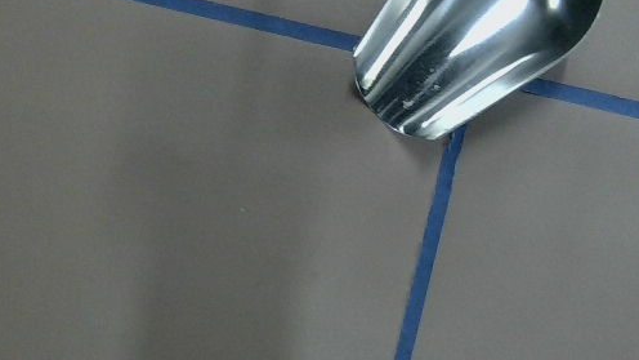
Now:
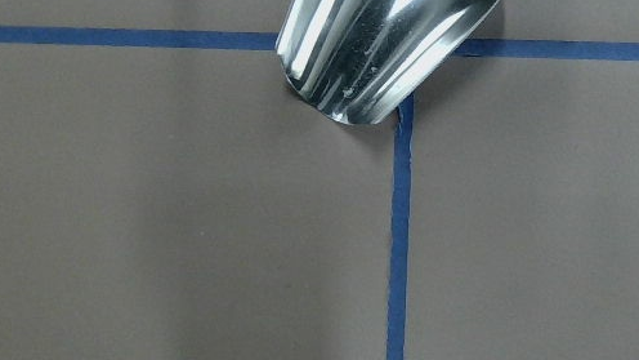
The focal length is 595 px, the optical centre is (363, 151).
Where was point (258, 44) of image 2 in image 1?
[331, 41]
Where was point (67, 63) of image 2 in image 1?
[142, 22]
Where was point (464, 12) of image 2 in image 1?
[536, 53]
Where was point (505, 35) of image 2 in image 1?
[564, 80]
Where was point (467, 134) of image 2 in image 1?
[510, 165]
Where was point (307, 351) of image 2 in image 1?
[322, 339]
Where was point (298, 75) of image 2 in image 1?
[368, 82]
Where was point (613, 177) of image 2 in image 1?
[635, 230]
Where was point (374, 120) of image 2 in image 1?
[430, 136]
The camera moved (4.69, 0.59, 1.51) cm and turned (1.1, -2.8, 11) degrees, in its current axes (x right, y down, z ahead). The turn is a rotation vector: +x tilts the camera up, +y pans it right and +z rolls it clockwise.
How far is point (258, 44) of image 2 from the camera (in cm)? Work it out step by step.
Same point in image 1: (331, 41)
Lens distortion: small
Corrected for the turn = (331, 41) rotated by (-1.1, 2.8, -11) degrees = (341, 58)
Shift in x = 341 - 258 = 83 px
Pixels from centre = 341 - 363 = -22 px
Depth = (focal length * move right - pixels from centre * move ahead) / shift = (595 * 4.69 - (-22) * 1.51) / 83 = (2790.55 - (-33.22)) / 83 = 2823.77 / 83 = 34.0 cm
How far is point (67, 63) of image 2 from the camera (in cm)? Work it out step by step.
Same point in image 1: (142, 22)
Lens distortion: small
Corrected for the turn = (142, 22) rotated by (-1.1, 2.8, -11) degrees = (156, 77)
Shift in x = 156 - 67 = 89 px
Pixels from centre = 156 - 363 = -207 px
Depth = (focal length * move right - pixels from centre * move ahead) / shift = (595 * 4.69 - (-207) * 1.51) / 89 = (2790.55 - (-312.57)) / 89 = 3103.12 / 89 = 34.9 cm
